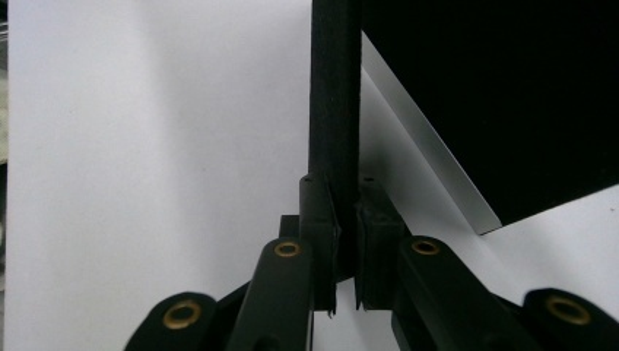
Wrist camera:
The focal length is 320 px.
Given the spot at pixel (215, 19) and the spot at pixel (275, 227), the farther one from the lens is the spot at pixel (215, 19).
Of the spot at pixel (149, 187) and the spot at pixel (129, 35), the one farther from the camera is the spot at pixel (129, 35).
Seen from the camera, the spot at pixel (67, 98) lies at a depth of 16.3 cm.
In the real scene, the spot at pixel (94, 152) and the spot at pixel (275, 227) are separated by 9.6 cm, point to point.
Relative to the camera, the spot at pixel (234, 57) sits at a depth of 17.1 cm.
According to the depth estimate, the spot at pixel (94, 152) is 15.2 cm from the camera.
